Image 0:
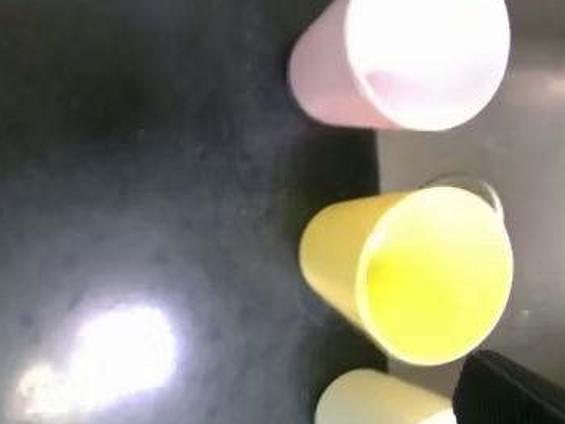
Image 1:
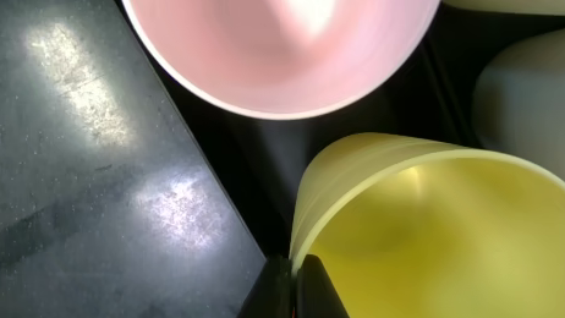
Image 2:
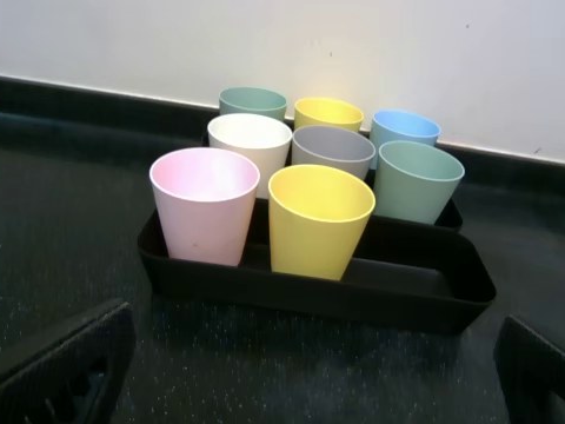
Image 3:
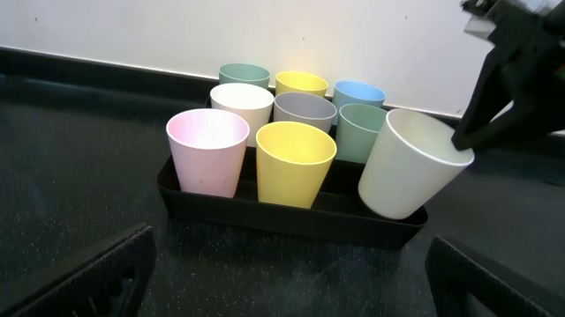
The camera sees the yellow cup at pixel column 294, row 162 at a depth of 24.2 cm.
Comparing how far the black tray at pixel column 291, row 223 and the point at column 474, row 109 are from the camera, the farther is the black tray at pixel column 291, row 223.
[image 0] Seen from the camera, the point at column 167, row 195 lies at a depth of 27.3 cm.
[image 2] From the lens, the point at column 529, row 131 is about 45.9 cm away.
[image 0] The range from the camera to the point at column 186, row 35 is 27.5 cm.
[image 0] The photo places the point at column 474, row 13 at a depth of 24.4 cm.
